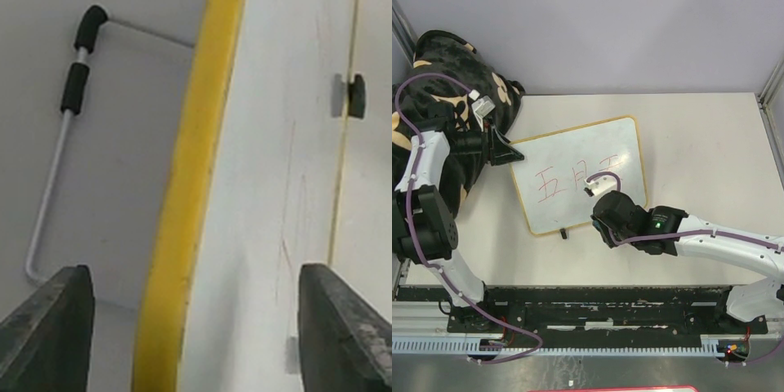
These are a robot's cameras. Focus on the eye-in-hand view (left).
Estimate the distance between the camera and point (122, 151). Tell me briefly.
39.2 cm from the camera.

Does point (355, 50) or point (254, 124) sit farther from the camera? Answer in a sentence.
Point (355, 50) sits farther back.

Under 62 cm from the camera, point (140, 101)? Answer yes or no.
Yes.

point (210, 104) further than 20 cm from cam
Answer yes or no.
No.

Give me the range from the camera to point (263, 287). Answer in a sentence.
It's roughly 18.3 cm from the lens.

Give me the direct distance from point (122, 151) to point (254, 124). Tell me briefly.
About 24.3 cm apart.

How far is point (382, 378) from where the picture was taken? Answer in a sentence.
It's 9.0 cm away.

